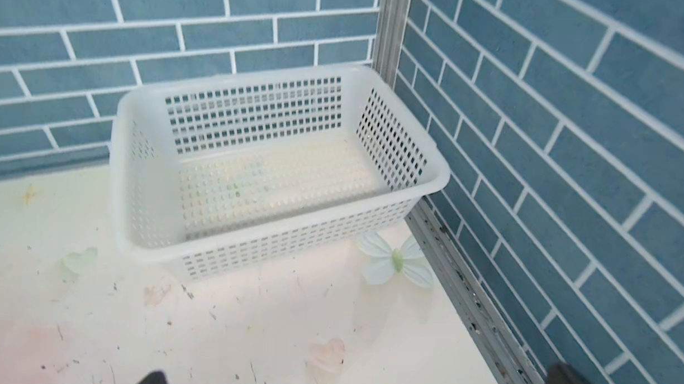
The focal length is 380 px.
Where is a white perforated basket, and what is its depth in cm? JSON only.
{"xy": [271, 249], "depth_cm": 41.1}
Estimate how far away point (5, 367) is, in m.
0.344
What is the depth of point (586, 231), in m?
0.340
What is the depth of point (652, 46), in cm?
26.0
